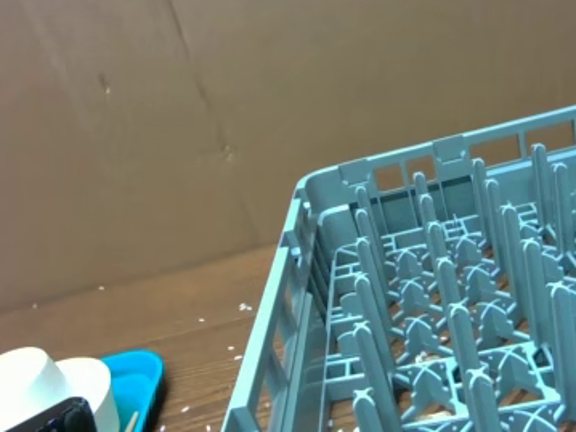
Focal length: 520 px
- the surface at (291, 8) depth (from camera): 0.540 meters.
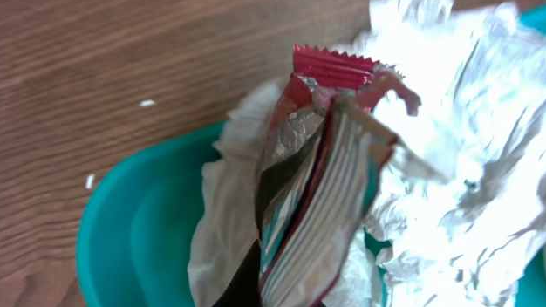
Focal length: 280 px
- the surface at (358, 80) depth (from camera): 0.092 meters.
